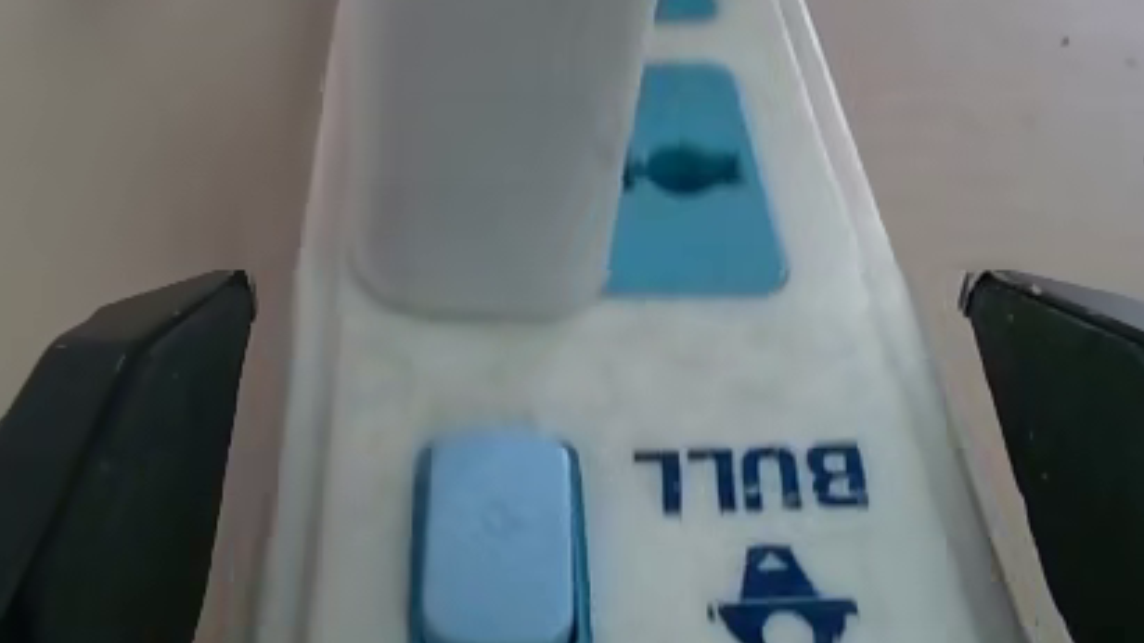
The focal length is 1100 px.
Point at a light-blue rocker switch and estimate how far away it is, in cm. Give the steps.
Pixel: (496, 555)
Edge pixels: (410, 559), (585, 559)
Span in pixels = 585 - 410 = 175 px
Actual span ≈ 1.3 cm
Depth = focal length * actual span / span in pixels = 1100 * 1.3 / 175 = 8.2 cm
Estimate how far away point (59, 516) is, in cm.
6.4
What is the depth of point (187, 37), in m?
0.175
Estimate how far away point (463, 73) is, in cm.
8.4
